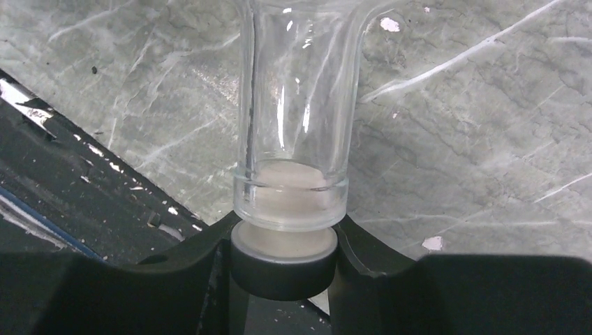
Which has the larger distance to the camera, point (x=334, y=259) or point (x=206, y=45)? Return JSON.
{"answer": "point (x=206, y=45)"}
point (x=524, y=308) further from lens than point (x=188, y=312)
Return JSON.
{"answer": false}
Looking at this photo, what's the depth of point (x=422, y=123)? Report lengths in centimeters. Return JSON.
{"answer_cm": 14}
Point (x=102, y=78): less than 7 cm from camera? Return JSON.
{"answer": false}
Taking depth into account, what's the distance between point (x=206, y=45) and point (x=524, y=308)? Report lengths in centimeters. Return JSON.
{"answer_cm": 14}
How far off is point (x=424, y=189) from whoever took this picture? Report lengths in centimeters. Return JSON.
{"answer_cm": 15}
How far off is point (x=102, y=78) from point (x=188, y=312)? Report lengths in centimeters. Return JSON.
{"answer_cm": 14}
